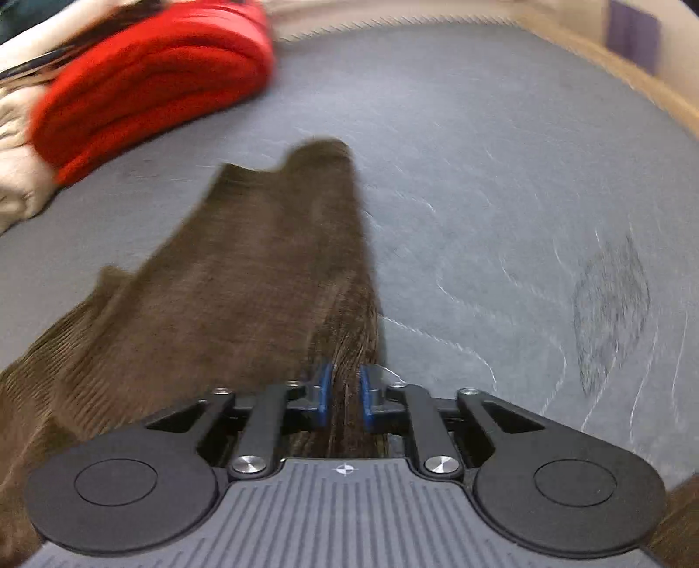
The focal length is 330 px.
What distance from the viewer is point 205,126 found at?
0.46 metres

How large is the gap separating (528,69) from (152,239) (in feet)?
2.22

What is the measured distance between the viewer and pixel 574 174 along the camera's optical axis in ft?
0.79

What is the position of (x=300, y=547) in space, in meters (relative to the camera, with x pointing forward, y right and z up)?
(0.038, -0.007, -0.039)

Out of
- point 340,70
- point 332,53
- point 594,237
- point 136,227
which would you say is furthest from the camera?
point 332,53

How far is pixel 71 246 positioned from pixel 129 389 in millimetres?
335

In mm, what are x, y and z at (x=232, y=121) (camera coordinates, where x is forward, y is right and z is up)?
(441, -184, 273)

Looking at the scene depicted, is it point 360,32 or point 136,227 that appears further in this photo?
point 360,32

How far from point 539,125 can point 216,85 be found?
19.81 inches

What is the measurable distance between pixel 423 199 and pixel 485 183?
0.06 m

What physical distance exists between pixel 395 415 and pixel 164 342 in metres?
0.17

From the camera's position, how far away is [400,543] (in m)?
0.04

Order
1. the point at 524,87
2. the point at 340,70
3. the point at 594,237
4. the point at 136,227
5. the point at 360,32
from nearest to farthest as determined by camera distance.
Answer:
the point at 594,237, the point at 136,227, the point at 524,87, the point at 340,70, the point at 360,32

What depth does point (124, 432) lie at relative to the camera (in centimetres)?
5.8

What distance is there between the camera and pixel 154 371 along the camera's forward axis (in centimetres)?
17.7

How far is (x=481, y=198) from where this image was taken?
239mm

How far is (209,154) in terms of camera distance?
382mm

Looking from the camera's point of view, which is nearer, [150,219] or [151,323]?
[151,323]

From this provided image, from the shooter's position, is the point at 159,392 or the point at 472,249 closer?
the point at 159,392

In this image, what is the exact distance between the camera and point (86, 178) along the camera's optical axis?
49.3 cm

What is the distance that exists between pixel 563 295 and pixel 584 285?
0.02 meters

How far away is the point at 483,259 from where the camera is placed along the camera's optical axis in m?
0.20

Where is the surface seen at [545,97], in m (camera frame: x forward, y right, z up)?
(0.352, 0.295, 0.292)
